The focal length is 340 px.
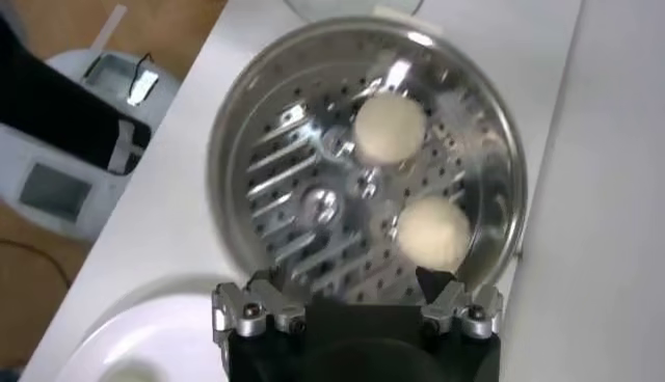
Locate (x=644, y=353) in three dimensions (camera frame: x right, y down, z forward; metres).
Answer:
(0.472, 0.247, 0.519)

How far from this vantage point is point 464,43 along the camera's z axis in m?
0.601

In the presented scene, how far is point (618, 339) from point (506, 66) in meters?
0.475

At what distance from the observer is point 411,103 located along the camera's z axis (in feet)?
1.163

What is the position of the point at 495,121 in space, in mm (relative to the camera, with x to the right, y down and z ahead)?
(151, -67, 322)

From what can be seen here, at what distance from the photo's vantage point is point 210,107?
528 millimetres

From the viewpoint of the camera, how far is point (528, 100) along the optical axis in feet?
1.948

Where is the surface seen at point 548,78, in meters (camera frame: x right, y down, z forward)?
(0.381, -0.205, 0.607)

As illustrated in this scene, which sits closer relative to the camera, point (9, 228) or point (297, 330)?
point (297, 330)

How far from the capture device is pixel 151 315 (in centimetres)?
44.2

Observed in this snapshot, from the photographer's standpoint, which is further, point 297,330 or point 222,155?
point 222,155

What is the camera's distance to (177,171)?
0.503 meters

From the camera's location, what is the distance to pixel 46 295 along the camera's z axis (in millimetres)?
1109

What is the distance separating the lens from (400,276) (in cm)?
36.5

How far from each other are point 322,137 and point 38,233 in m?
1.262

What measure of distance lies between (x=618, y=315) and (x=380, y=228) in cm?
44.9

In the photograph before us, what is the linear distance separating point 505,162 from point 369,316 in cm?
24.1

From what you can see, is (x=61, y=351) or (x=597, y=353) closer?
(x=61, y=351)

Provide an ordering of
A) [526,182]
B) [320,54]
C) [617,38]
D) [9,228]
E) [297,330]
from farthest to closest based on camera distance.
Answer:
[9,228], [617,38], [320,54], [526,182], [297,330]

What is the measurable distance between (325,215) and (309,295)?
8.5 centimetres

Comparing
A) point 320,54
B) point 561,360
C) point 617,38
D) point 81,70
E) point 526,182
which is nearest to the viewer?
point 526,182

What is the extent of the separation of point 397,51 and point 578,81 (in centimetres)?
43.5

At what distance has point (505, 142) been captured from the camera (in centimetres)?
31.9
